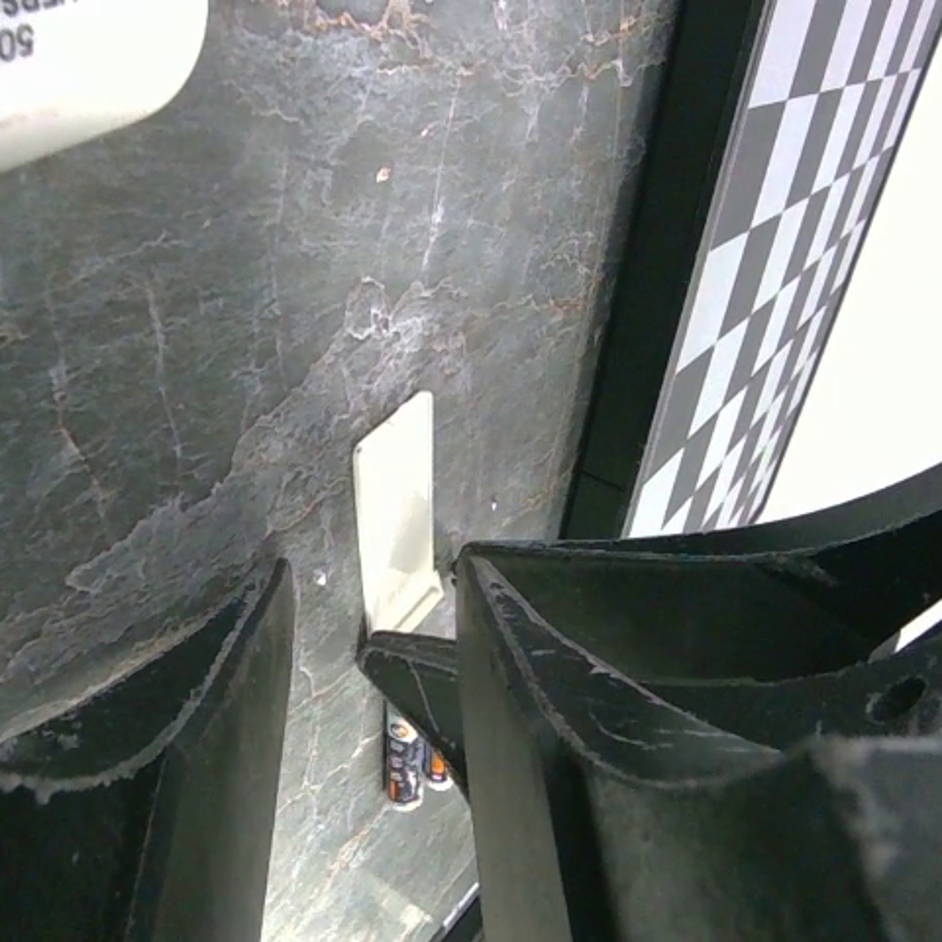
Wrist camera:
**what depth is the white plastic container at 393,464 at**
The distance between the lens and the white plastic container at 393,464 is 171 mm.

